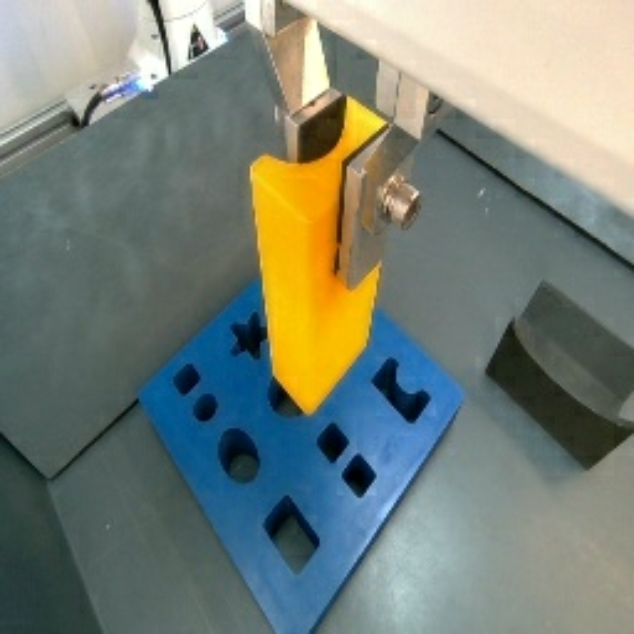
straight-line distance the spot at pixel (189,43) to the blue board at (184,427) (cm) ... 43.1
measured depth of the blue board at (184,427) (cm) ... 36.4
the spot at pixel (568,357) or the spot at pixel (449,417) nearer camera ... spot at pixel (449,417)
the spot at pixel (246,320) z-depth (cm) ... 41.5
